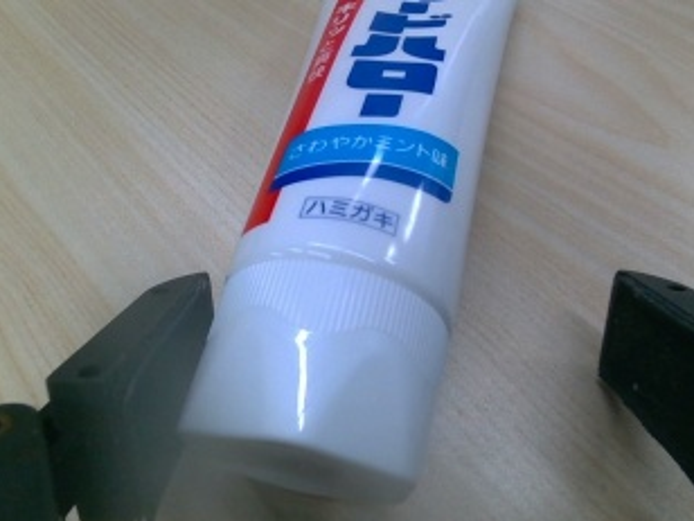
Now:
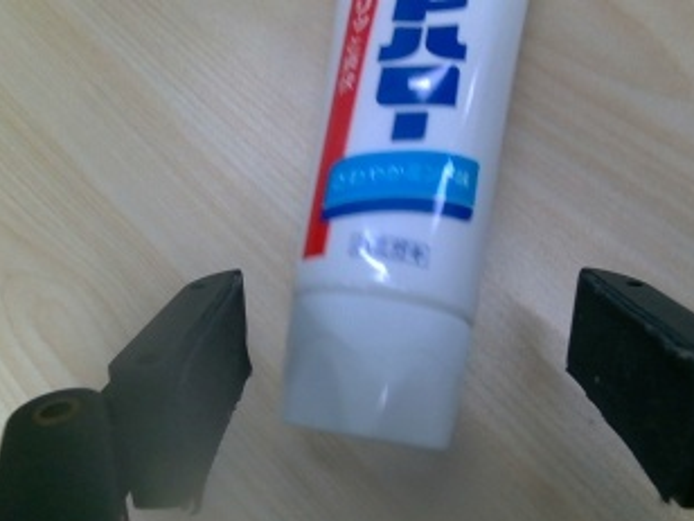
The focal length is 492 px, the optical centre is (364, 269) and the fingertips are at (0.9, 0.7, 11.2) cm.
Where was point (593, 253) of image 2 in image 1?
[586, 286]
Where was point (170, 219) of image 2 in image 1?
[99, 232]
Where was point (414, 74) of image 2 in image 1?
[389, 67]
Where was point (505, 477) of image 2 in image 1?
out of view
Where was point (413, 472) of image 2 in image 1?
out of view
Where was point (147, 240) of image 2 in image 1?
[66, 252]
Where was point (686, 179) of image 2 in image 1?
[676, 217]
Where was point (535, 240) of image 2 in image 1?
[521, 270]
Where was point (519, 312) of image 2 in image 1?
[507, 349]
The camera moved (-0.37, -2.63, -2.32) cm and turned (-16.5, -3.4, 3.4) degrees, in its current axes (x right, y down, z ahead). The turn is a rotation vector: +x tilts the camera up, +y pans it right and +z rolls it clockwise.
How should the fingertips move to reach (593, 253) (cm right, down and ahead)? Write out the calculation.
In image 1: (586, 286)
Lens distortion: small
With the camera's turn undone = (586, 286) rotated by (16.5, 3.4, -3.4) degrees = (628, 125)
Disparity in y = 125 - 253 = -128 px
Pixels from centre = 125 - 269 = -144 px
Depth = (focal length * move down - pixels from centre * move ahead) / disparity = (492 * (-2.63) - (-144) * (-2.32)) / (-128) = (-1293.96 - 334.08) / (-128) = -1628.04 / (-128) = 12.7 cm
Right of the camera = (x - centre x) * depth / focal length = (593 - 364) * 12.7 / 492 = 5.9 cm
Down from the camera = (y - centre y) * depth / focal length = (253 - 269) * 12.7 / 492 = -0.4 cm
From the fingertips = (right, down, depth) - fingertips = (5.9, -0.4, 12.7) - (0.9, 0.7, 11.2) = (5.0, -1.1, 1.5) cm
Between the fingers? no
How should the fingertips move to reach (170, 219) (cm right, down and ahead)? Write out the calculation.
In image 1: (99, 232)
Lens distortion: small
With the camera's turn undone = (99, 232) rotated by (16.5, 3.4, -3.4) degrees = (115, 102)
Disparity in y = 102 - 219 = -117 px
Pixels from centre = 102 - 269 = -167 px
Depth = (focal length * move down - pixels from centre * move ahead) / disparity = (492 * (-2.63) - (-167) * (-2.32)) / (-117) = (-1293.96 - 387.44) / (-117) = -1681.4 / (-117) = 14.4 cm
Right of the camera = (x - centre x) * depth / focal length = (170 - 364) * 14.4 / 492 = -5.7 cm
Down from the camera = (y - centre y) * depth / focal length = (219 - 269) * 14.4 / 492 = -1.5 cm
From the fingertips = (right, down, depth) - fingertips = (-5.7, -1.5, 14.4) - (0.9, 0.7, 11.2) = (-6.6, -2.2, 3.2) cm
Between the fingers? no
